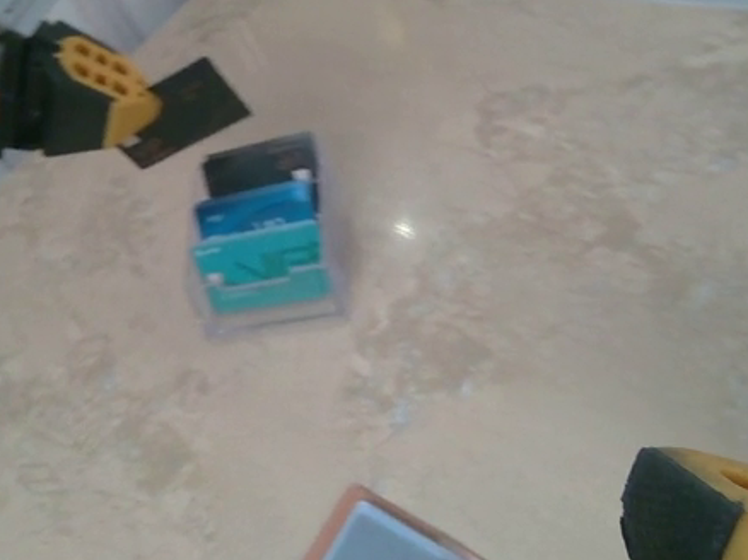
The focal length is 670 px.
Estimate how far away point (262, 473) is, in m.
0.410
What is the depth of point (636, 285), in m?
0.396
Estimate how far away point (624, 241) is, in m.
0.416
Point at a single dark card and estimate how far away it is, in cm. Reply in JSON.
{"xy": [187, 108], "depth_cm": 40.5}
